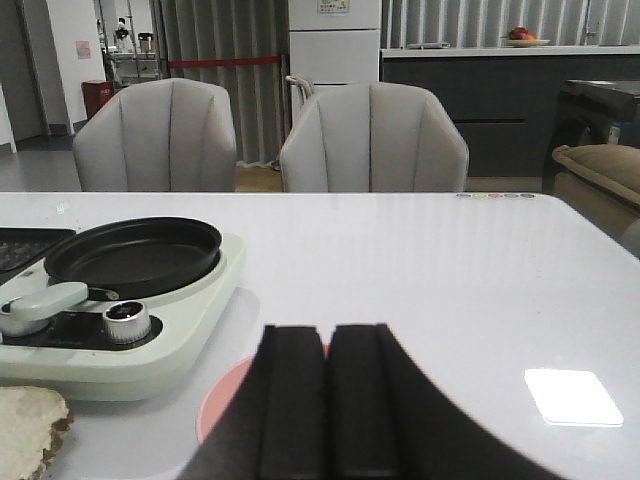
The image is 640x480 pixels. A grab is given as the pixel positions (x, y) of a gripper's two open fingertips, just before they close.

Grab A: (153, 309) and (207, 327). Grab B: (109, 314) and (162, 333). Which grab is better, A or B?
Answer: B

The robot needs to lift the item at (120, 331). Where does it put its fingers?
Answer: [[89, 336], [164, 320]]

